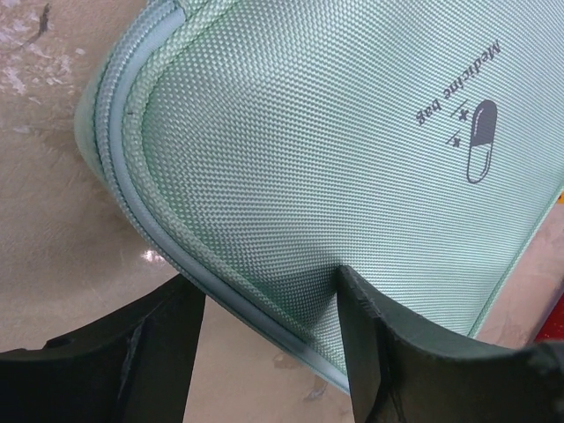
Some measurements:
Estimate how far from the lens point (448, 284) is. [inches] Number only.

7.4

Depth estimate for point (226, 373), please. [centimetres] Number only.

22.5

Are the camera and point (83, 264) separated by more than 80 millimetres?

Yep

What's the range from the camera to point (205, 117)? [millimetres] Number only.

102

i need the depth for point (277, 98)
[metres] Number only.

0.112

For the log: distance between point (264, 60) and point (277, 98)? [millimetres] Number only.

12

